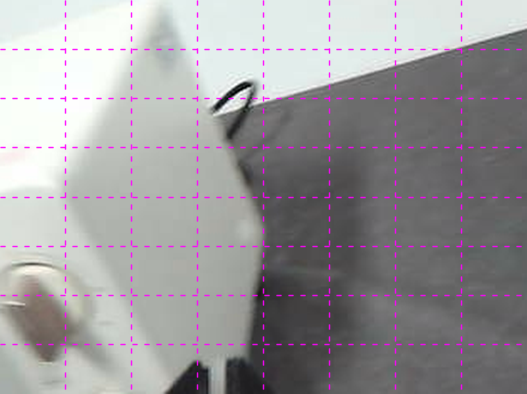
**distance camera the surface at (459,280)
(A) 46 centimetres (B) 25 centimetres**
A

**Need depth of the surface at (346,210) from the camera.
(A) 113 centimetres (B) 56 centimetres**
B

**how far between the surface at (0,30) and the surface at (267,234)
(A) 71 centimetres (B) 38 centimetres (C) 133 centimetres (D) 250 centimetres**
B

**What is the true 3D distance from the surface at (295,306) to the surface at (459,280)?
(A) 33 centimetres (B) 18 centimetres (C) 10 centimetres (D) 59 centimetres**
C

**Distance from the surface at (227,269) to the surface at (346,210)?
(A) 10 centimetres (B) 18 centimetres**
B

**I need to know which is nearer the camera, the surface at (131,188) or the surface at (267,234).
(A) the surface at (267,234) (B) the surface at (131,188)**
B

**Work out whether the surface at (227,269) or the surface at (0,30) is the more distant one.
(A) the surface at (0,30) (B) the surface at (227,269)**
A

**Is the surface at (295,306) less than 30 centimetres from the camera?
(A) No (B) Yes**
A

